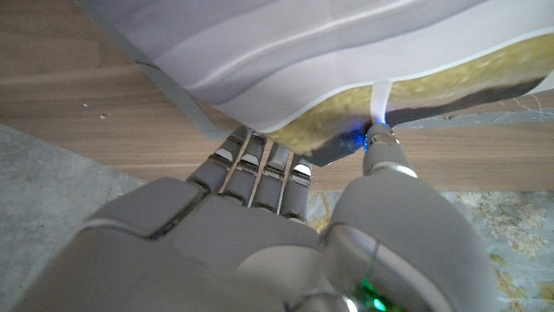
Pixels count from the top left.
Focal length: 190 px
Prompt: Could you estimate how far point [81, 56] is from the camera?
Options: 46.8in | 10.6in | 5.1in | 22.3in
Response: 5.1in

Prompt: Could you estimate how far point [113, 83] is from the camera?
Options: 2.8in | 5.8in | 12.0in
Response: 5.8in

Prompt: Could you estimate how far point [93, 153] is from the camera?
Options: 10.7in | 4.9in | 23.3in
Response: 10.7in

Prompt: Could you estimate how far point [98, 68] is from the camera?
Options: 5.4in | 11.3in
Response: 5.4in

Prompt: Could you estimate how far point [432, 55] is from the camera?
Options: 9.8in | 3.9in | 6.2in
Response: 3.9in

